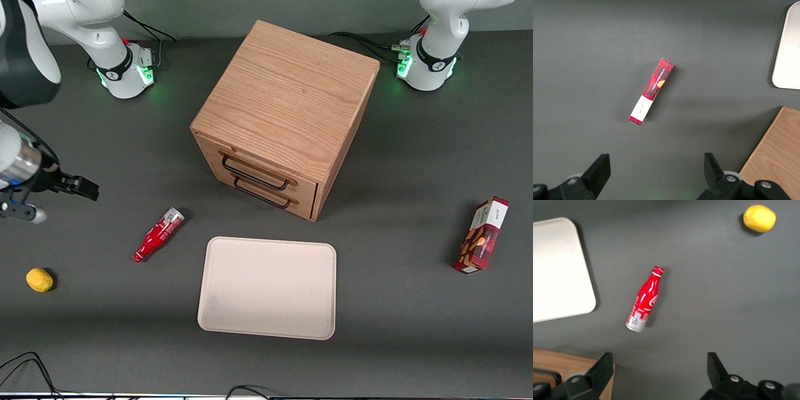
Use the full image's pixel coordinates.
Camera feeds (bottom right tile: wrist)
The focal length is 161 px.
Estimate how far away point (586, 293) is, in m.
0.467
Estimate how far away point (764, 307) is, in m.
0.480
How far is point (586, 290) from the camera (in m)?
0.466
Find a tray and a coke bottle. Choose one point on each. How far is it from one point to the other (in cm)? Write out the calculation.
Tray: at (558, 271), depth ≈ 45.5 cm
Coke bottle: at (645, 301), depth ≈ 42.8 cm
Offset across the image ≈ 26.8 cm
Depth offset = 45.5 - 42.8 = 2.7 cm
Total distance = √(offset across the image² + depth offset²) = √(26.8² + 2.7²) = 26.9 cm
